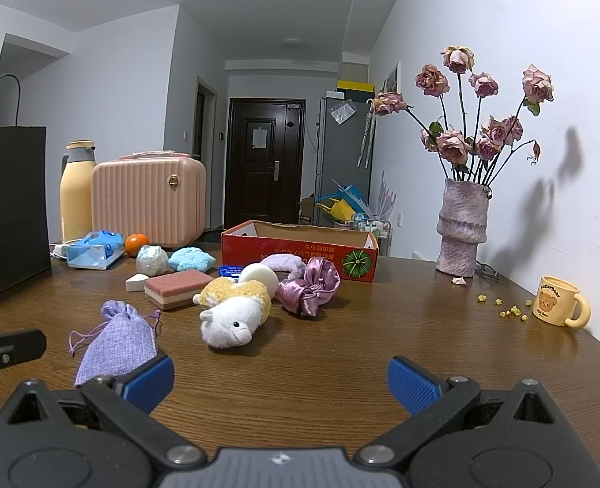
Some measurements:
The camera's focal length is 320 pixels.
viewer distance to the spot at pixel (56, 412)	0.05 metres
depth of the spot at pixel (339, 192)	3.05 metres
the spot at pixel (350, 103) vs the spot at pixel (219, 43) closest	The spot at pixel (350, 103)
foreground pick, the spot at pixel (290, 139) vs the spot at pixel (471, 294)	The spot at pixel (471, 294)
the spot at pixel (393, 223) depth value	2.30 metres
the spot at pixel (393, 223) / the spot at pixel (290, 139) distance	3.14 metres
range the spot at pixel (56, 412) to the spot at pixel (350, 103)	3.47 metres
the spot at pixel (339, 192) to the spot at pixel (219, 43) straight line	2.69 metres
